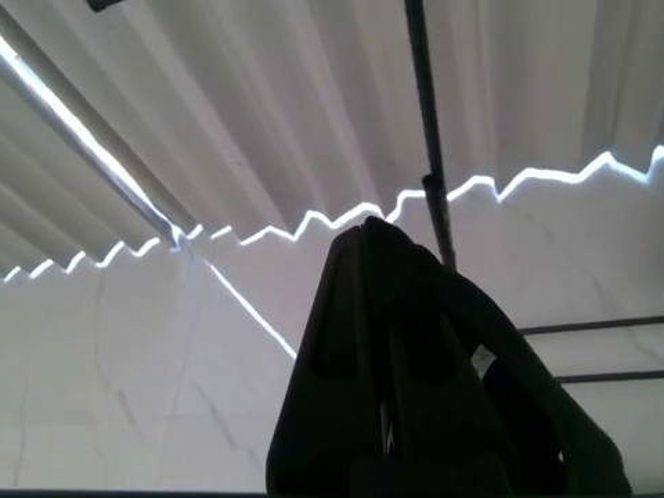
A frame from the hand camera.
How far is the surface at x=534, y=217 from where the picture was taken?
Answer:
4.7 feet
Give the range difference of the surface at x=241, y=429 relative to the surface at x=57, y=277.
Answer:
-2.0 feet
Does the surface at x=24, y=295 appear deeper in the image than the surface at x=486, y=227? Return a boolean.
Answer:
true
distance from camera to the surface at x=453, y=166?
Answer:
5.0 feet
